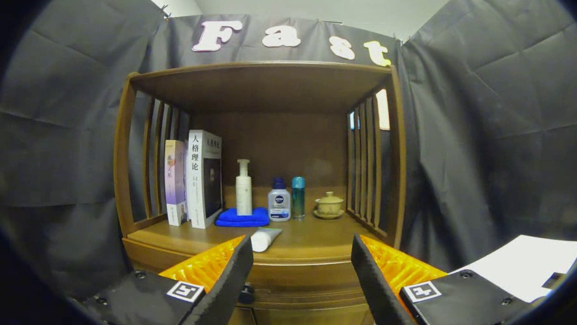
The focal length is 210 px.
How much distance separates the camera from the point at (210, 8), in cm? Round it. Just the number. 135
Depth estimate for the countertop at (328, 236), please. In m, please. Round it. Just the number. 0.45
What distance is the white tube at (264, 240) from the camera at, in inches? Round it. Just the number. 14
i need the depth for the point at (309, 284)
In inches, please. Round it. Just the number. 12
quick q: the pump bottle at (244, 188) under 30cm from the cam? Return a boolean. False
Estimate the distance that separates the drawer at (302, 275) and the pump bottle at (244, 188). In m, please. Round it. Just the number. 0.33
